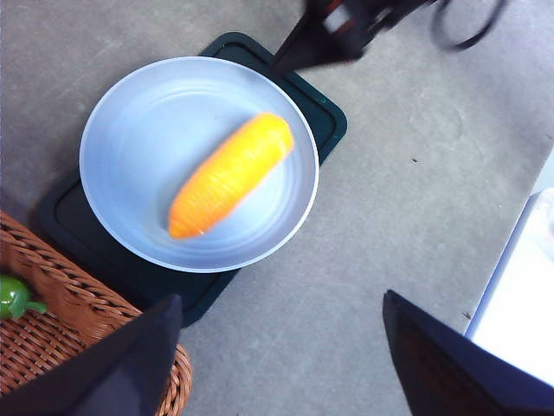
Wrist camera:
1. Scanning the image like a line of Arabic text, which would you come to first, the carrot or the green pepper near (x=14, y=292)?
[a] the carrot
[b] the green pepper
a
2. The arm nudges the green pepper near (x=14, y=292) directly toward the carrot. In which image direction does the green pepper near (x=14, y=292) move, left or right?
[a] left
[b] right
b
